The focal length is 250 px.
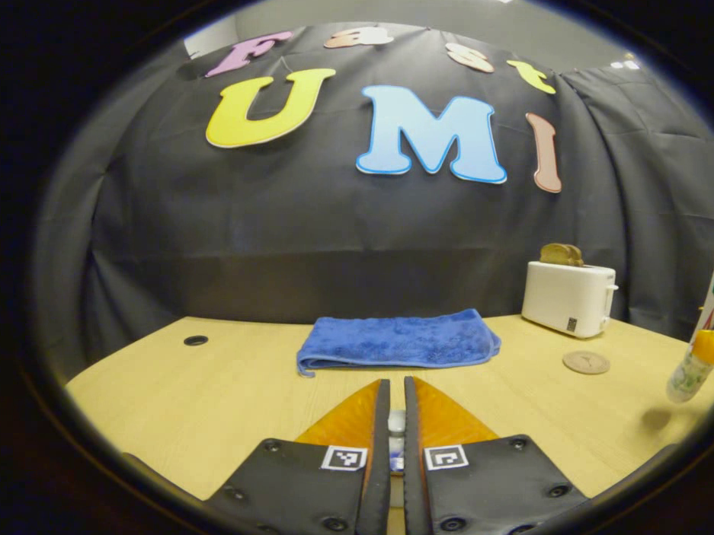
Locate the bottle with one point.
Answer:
(712, 314)

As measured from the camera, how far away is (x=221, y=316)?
555 mm

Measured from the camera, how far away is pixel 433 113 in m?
0.471

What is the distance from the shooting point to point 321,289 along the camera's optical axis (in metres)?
0.523

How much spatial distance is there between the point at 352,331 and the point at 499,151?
0.606 metres

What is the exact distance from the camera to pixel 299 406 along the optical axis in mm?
244

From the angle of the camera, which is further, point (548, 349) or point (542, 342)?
point (542, 342)

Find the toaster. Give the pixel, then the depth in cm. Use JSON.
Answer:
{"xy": [568, 297], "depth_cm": 36.1}

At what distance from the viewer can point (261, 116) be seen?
45.6 centimetres

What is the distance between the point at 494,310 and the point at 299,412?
526 mm

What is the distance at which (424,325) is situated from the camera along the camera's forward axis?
454 mm

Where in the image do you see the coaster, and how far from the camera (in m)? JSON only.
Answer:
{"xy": [586, 361], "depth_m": 0.237}

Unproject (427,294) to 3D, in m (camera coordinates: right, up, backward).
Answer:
(0.157, -0.068, -0.522)

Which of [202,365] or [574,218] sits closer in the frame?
[202,365]

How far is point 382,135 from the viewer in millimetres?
477

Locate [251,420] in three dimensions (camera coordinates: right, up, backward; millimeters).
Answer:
(-129, -193, -205)

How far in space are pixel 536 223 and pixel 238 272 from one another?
2.486ft

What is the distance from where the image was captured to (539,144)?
0.485m

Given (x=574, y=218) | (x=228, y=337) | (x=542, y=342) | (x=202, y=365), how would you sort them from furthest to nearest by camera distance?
1. (x=574, y=218)
2. (x=228, y=337)
3. (x=542, y=342)
4. (x=202, y=365)

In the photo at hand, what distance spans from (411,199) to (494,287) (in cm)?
31.5
